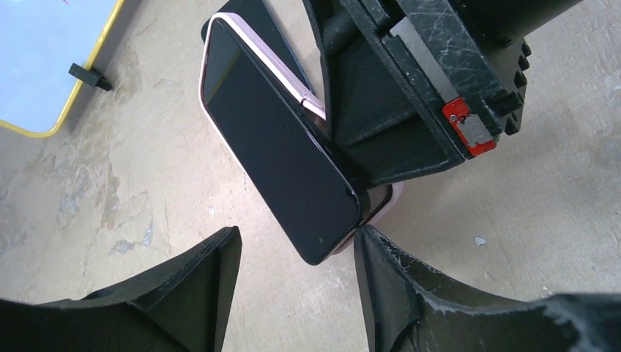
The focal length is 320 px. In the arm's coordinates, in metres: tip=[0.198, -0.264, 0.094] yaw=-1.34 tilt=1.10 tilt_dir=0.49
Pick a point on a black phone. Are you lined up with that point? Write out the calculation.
Black phone: pixel (272, 136)
Spot straight below the gripper: (316, 233)
Error right in the image ≈ -0.020 m
Error up in the image ≈ 0.053 m
Image right, in the arm's axes = (cos(yaw), sin(yaw)) = (cos(-1.34), sin(-1.34)) = (0.229, -0.973)
Image up, in the arm's axes = (-sin(yaw), cos(yaw)) = (0.973, 0.229)
Move = error right * image right + error up * image up = -0.020 * (0.229, -0.973) + 0.053 * (0.973, 0.229) = (0.047, 0.032) m
New position = tip + move = (0.198, -0.264) + (0.047, 0.032) = (0.245, -0.232) m
Length of the move = sqrt(0.047^2 + 0.032^2) = 0.057 m
Lined up (within 0.02 m)? 0.057 >= 0.02, so no
